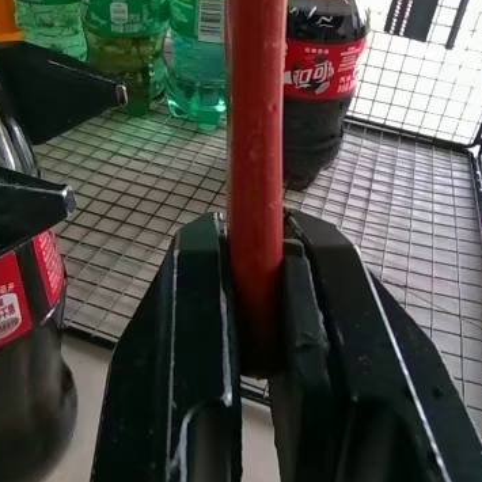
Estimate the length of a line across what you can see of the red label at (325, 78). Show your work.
Real span ~ 3.0 cm
Opposite edges: (325, 44), (325, 99)
Apparent span = 99 - 44 = 55 px
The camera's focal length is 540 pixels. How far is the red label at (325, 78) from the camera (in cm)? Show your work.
Distance from the camera = focal length * real span / apparent span = 540 * 3.0 / 55 = 29.5 cm
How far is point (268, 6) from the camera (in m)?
0.065
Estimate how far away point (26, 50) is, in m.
0.169
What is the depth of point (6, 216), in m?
0.109
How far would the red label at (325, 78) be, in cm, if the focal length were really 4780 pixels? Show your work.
Distance from the camera = focal length * real span / apparent span = 4780 * 3.0 / 55 = 260.7 cm
